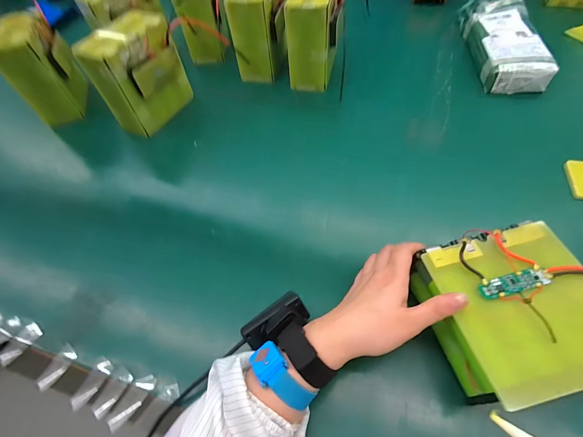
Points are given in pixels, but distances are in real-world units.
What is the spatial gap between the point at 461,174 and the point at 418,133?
98 millimetres

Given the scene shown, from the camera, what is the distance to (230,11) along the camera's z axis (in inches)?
21.30

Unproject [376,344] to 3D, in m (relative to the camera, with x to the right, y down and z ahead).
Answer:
(0.076, 0.113, 0.259)

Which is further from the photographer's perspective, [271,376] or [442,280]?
[442,280]

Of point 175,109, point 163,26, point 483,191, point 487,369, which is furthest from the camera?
point 175,109

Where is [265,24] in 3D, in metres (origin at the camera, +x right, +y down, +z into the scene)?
(-0.046, -0.349, 0.556)

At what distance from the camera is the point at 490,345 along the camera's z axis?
0.24 m

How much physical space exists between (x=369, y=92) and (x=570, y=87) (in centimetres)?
44.7

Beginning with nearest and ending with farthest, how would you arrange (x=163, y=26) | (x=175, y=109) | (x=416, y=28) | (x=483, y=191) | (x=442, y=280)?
(x=442, y=280), (x=483, y=191), (x=163, y=26), (x=175, y=109), (x=416, y=28)

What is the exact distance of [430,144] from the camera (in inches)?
19.12

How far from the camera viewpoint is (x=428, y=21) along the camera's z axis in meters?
0.79

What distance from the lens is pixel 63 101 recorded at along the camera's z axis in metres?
0.59

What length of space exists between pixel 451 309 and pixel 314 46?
48.4 cm

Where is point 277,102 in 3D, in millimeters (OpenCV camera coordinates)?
(-26, -230, 607)

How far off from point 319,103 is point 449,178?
0.28 meters

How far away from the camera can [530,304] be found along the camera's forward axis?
258 millimetres

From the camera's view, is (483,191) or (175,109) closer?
(483,191)

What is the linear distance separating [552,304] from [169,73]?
0.62 m

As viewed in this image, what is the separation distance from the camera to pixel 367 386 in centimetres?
29.2

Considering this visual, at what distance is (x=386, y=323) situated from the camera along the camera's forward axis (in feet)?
0.85

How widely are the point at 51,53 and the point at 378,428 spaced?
76.8 cm

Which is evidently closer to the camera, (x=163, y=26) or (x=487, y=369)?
(x=487, y=369)

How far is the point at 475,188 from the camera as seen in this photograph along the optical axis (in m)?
0.44
